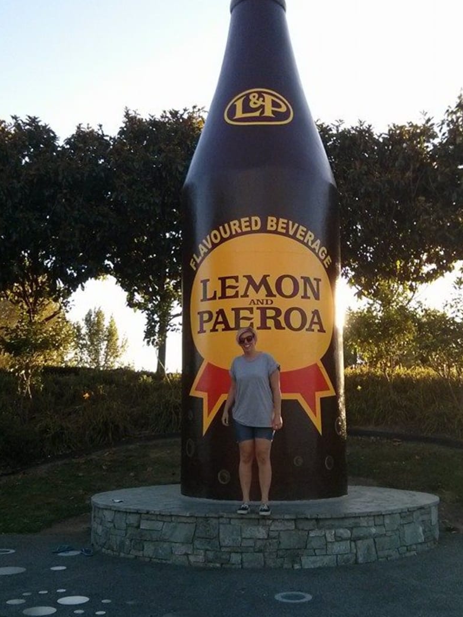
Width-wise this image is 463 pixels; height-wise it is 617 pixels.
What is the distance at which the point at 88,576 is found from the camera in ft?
22.2

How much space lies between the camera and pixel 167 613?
17.8ft

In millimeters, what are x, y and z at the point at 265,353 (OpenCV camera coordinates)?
(407, 533, 7797)

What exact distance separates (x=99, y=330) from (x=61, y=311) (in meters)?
51.9

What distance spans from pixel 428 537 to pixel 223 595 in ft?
10.2

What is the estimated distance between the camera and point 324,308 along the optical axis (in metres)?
8.85

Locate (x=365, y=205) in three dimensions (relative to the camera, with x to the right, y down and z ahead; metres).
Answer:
(3.17, -2.42, 15.52)

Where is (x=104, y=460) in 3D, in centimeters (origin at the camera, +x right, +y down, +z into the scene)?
(-262, 313, 1384)

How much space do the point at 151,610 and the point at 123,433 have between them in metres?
9.88

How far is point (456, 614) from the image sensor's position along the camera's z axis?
5.28 m

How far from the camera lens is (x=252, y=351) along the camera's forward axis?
772 centimetres

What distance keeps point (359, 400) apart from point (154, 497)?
765cm

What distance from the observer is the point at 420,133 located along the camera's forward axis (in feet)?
51.9

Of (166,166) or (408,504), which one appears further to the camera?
(166,166)

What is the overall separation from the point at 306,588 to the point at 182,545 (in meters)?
1.66

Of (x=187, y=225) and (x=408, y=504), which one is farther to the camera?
(x=187, y=225)

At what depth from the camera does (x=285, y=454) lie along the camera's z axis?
8345 mm

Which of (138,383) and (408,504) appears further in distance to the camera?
(138,383)

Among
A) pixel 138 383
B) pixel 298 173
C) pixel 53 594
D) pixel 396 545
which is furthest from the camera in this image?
pixel 138 383

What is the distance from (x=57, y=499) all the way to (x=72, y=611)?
6.39m

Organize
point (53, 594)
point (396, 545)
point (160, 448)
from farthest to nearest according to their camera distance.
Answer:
point (160, 448) → point (396, 545) → point (53, 594)

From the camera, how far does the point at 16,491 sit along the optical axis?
12.1m

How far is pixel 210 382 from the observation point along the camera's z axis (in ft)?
28.3
